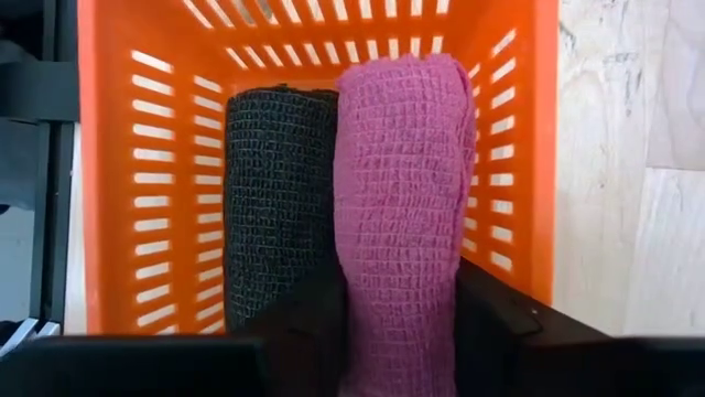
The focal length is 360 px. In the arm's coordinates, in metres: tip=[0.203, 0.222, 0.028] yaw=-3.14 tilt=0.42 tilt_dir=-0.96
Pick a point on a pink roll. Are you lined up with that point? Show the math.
Pink roll: pixel (402, 189)
Where the gripper would land: (387, 262)
Offset right in the picture ≈ 0.007 m
Offset up in the picture ≈ 0.022 m
Picture right, in the arm's axes = (cos(yaw), sin(yaw)) = (cos(-3.14), sin(-3.14)) = (-1.000, -0.002)
Picture up, in the arm's axes = (-sin(yaw), cos(yaw)) = (0.002, -1.000)
Move = offset right · picture right + offset up · picture up = 0.007 · (-1.000, -0.002) + 0.022 · (0.002, -1.000) = (-0.007, -0.022) m
Goal = tip + move = (0.203, 0.222) + (-0.007, -0.022) = (0.196, 0.200) m
Length of the move = √((-0.007)² + (-0.022)²) = 0.023 m
Lined up (within 0.02 m)? 0.023 ≥ 0.02, so no
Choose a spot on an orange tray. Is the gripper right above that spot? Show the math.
Orange tray: pixel (106, 165)
Where the gripper would land: (387, 262)
Offset right in the picture ≈ -0.066 m
Offset up in the picture ≈ 0.028 m
Picture right, in the arm's axes = (cos(yaw), sin(yaw)) = (cos(-3.14), sin(-3.14)) = (-1.000, -0.002)
Picture up, in the arm's axes = (-sin(yaw), cos(yaw)) = (0.002, -1.000)
Move = offset right · picture right + offset up · picture up = -0.066 · (-1.000, -0.002) + 0.028 · (0.002, -1.000) = (0.066, -0.028) m
Goal = tip + move = (0.203, 0.222) + (0.066, -0.028) = (0.269, 0.194) m
Length of the move = √(0.066² + (-0.028)²) = 0.072 m
Lined up (within 0.02 m)? 0.072 ≥ 0.02, so no
